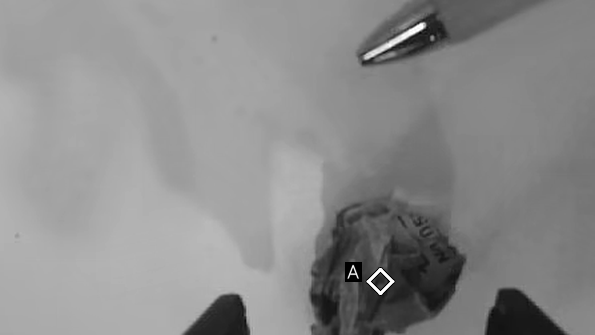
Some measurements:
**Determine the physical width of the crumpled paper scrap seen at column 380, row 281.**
3.0cm

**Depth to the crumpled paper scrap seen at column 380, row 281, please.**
12.6cm

